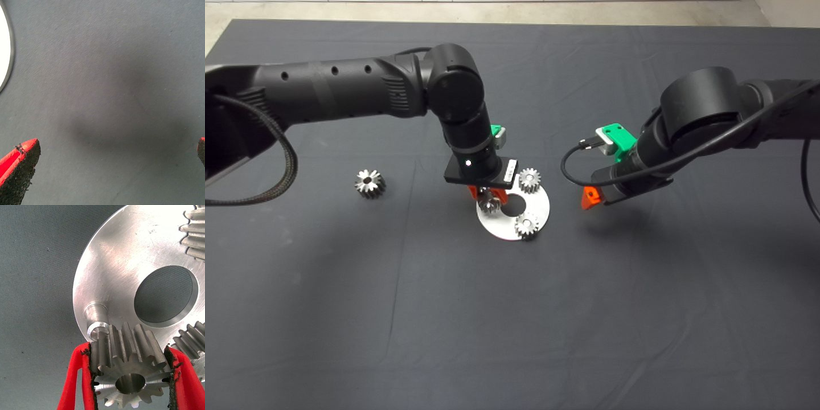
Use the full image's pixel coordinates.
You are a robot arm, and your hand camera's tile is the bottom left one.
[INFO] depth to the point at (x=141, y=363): 3.0 in.
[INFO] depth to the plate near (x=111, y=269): 4.3 in.
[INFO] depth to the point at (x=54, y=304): 5.0 in.
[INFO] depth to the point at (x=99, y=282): 4.4 in.
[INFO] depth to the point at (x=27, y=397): 6.7 in.
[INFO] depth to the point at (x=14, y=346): 5.5 in.
